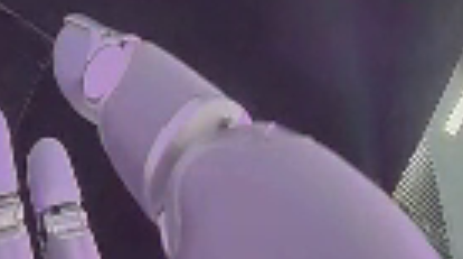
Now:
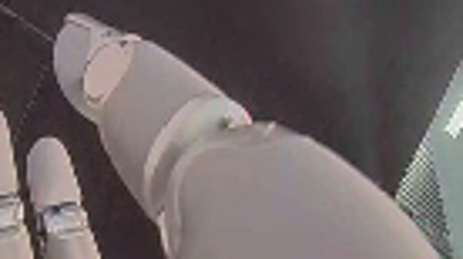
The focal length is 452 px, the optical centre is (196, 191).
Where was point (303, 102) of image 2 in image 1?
[302, 102]
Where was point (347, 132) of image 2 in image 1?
[345, 131]
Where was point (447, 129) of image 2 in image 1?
[446, 128]
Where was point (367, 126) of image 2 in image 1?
[366, 125]
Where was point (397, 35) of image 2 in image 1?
[396, 34]
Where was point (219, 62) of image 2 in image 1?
[218, 60]
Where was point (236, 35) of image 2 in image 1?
[235, 33]
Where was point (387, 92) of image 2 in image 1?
[386, 91]
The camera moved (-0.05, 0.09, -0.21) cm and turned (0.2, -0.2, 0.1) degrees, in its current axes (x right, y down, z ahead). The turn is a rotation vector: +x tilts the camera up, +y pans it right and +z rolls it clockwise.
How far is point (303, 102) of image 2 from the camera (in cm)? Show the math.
Same point in image 1: (302, 102)
Lens distortion: too large to triangulate
Depth ≈ 118.0 cm
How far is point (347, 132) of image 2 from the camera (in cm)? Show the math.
Same point in image 1: (345, 131)
Lens distortion: too large to triangulate
Depth ≈ 124.5 cm
